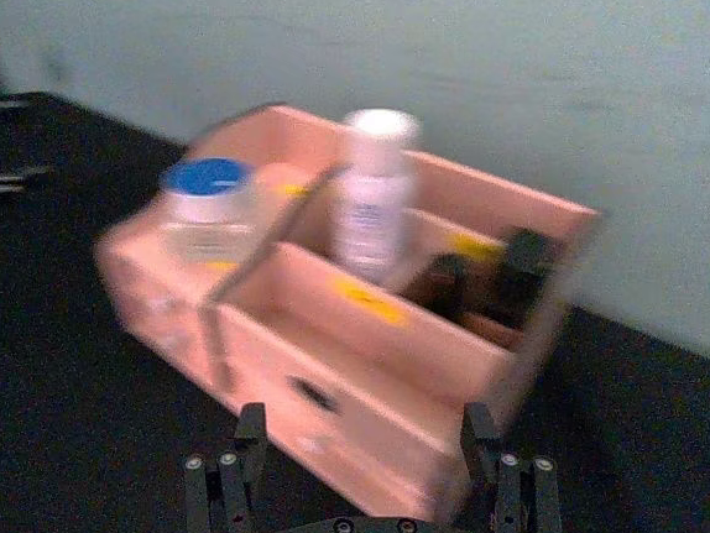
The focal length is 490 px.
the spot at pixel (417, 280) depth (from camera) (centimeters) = 32.1
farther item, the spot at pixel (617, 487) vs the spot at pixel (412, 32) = spot at pixel (412, 32)
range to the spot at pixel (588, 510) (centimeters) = 29.3
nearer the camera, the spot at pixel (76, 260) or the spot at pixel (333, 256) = spot at pixel (333, 256)
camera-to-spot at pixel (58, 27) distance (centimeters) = 68.6
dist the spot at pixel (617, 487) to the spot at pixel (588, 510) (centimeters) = 2.7
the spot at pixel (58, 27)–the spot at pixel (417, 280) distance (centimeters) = 69.4
